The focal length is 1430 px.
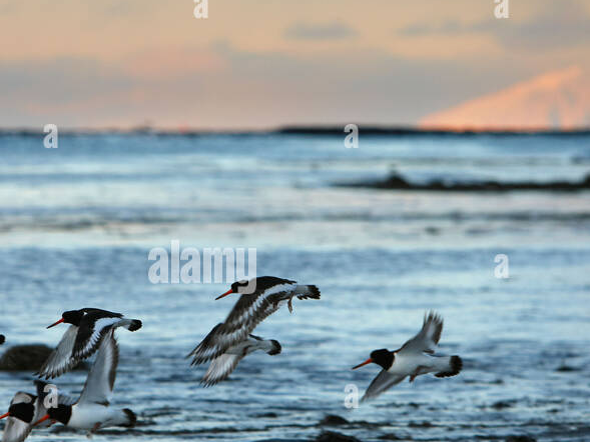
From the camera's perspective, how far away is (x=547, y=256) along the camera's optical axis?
3708cm

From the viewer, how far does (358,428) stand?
50.4ft

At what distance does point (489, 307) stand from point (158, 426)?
12104 millimetres

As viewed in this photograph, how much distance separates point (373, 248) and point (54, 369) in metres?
26.1

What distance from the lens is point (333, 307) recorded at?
26083mm

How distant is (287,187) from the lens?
74779mm

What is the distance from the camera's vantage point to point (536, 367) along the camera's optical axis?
1968 cm

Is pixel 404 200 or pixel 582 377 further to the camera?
pixel 404 200

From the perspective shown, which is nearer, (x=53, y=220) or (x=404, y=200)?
(x=53, y=220)

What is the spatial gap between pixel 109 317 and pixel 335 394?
5035 mm

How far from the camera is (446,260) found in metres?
35.5

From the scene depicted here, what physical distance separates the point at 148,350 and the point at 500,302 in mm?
8814

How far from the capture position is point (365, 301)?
27.0 metres

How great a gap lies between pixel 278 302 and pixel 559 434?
12.7 ft

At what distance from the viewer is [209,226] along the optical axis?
46162mm

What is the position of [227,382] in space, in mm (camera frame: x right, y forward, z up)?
(-857, 18215, -2072)

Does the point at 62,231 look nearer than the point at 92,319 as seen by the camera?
No

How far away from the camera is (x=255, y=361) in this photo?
19921 millimetres

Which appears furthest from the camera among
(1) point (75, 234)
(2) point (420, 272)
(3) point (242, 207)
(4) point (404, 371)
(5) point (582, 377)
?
(3) point (242, 207)

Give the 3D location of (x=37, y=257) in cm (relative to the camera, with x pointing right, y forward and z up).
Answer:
(-615, 3388, -86)

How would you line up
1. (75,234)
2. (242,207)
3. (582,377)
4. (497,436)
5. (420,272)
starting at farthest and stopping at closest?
1. (242,207)
2. (75,234)
3. (420,272)
4. (582,377)
5. (497,436)

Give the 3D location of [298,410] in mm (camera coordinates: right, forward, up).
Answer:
(38, 16460, -2194)

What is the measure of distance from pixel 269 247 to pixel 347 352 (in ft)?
58.1
